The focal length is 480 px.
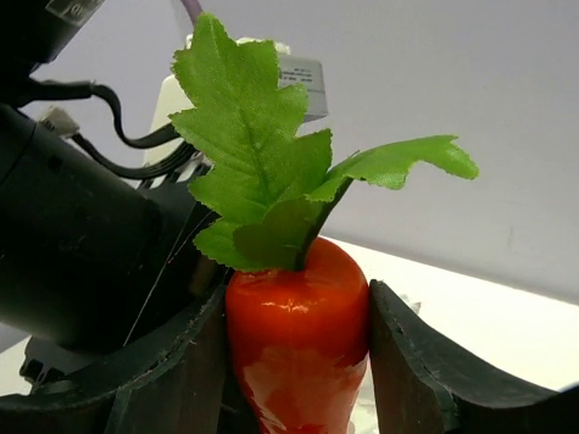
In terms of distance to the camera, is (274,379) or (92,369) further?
(274,379)

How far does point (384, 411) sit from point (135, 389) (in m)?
0.06

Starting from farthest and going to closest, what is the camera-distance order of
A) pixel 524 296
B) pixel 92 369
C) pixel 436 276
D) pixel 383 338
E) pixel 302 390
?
pixel 436 276, pixel 524 296, pixel 302 390, pixel 383 338, pixel 92 369

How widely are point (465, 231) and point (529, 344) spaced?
16.7 cm

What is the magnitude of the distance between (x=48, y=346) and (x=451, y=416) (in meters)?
0.15

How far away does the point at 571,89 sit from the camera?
0.45m

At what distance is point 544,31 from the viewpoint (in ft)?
1.45

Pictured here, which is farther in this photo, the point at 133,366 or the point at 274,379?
the point at 274,379

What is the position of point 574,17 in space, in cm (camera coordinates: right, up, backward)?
(25.7, 18.0, -42.2)

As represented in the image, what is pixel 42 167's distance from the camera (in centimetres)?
13.3

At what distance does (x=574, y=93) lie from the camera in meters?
0.45

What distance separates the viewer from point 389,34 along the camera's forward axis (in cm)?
54.3

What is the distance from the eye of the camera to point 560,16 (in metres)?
0.43

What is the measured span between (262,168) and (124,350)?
0.165 feet

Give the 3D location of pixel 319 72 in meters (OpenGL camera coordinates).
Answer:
(0.013, 0.063, -0.212)

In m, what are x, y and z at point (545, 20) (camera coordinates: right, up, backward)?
(0.238, 0.183, -0.438)

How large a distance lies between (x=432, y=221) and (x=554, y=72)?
0.23 m

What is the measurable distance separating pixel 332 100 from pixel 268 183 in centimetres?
54.3

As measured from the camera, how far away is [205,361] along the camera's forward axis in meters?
0.11

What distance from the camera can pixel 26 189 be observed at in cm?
12.9

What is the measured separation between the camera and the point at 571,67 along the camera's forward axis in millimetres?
441

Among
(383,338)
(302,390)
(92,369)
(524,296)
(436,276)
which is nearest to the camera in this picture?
(92,369)

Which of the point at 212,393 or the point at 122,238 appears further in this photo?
the point at 122,238
